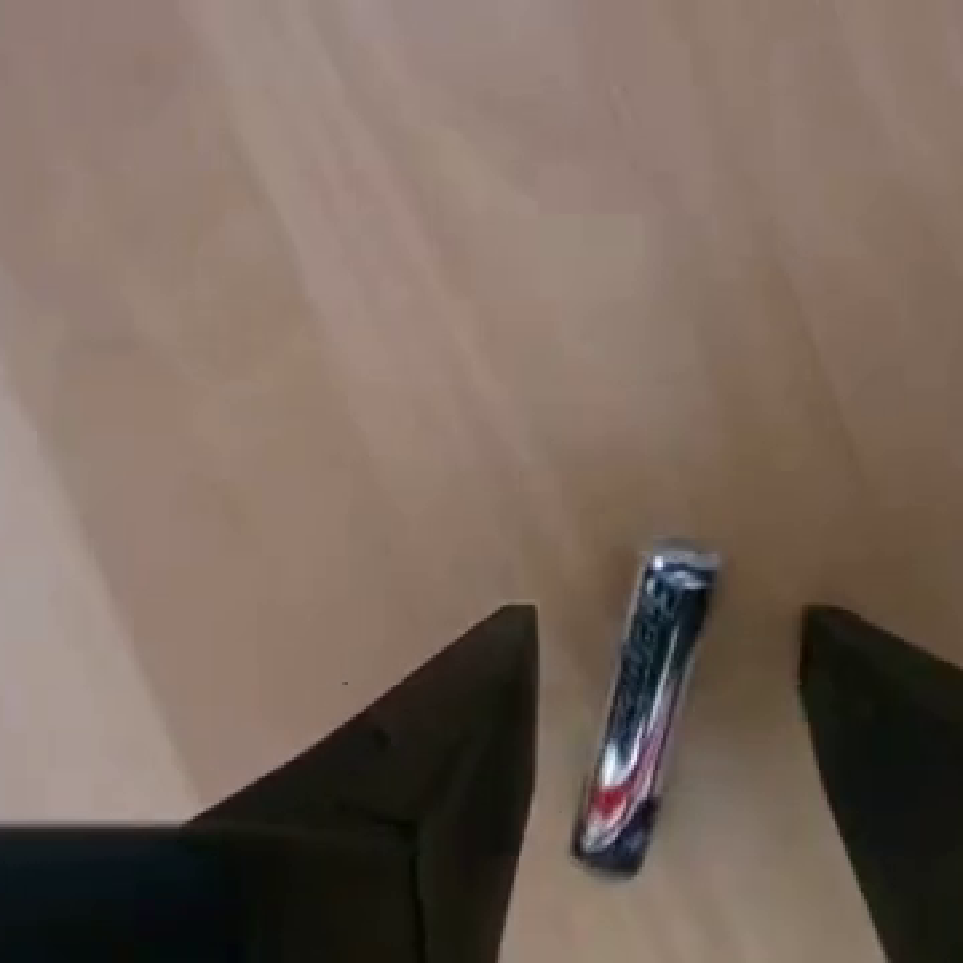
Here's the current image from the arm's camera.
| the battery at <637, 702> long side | 4.4 cm |
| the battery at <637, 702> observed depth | 11.2 cm |
